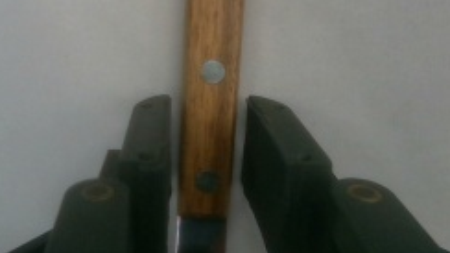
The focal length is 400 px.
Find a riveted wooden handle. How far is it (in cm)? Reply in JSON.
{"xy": [213, 191], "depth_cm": 8.6}
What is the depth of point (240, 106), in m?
0.11
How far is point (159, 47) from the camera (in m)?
0.11
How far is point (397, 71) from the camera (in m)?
0.11
